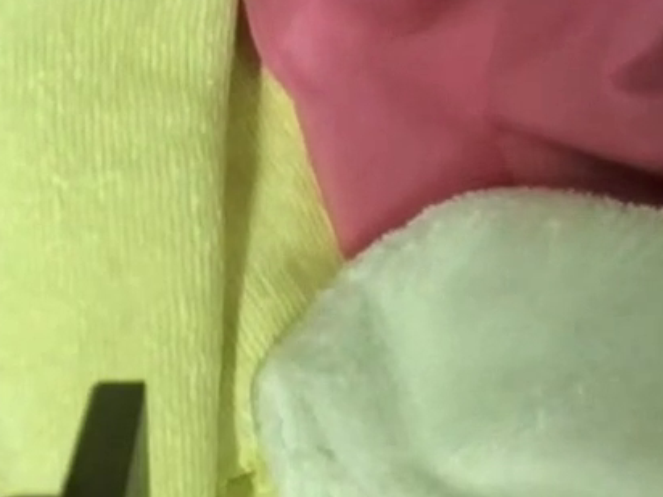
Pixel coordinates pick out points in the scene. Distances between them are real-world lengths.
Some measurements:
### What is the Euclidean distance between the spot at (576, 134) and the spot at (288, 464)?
Going straight from the spot at (576, 134) to the spot at (288, 464) covers 86 mm.

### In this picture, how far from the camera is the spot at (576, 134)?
The estimated depth of the spot at (576, 134) from the camera is 220 mm.

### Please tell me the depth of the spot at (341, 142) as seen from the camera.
The camera is separated from the spot at (341, 142) by 247 mm.

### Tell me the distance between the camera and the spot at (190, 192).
The distance between the lens and the spot at (190, 192) is 226 mm.

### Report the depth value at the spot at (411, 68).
From the lens, the spot at (411, 68) is about 249 mm away.

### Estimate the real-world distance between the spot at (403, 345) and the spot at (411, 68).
As the crow flies, the spot at (403, 345) to the spot at (411, 68) is 58 mm.

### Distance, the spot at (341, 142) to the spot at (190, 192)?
The distance from the spot at (341, 142) to the spot at (190, 192) is 38 mm.

